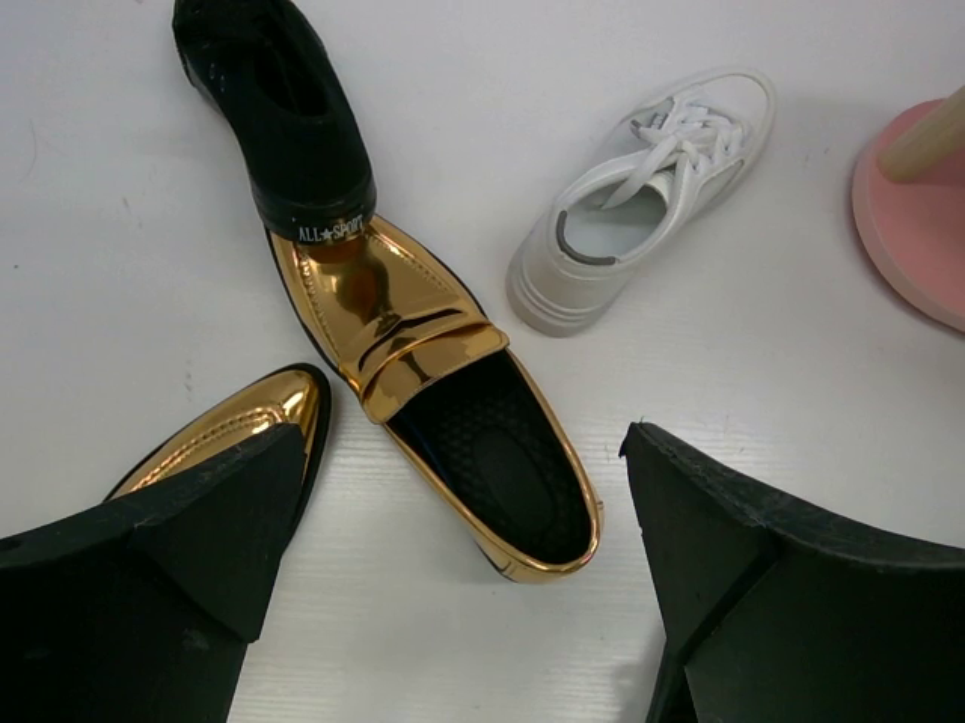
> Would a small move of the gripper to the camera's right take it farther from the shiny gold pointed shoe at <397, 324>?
Yes
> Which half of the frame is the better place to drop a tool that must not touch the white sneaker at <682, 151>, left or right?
Left
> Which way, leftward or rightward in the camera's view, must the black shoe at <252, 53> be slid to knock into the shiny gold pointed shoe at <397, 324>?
Rightward
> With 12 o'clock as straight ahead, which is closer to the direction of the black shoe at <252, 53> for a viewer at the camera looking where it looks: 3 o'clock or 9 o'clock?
9 o'clock
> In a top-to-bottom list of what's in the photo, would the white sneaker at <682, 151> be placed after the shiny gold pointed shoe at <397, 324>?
No
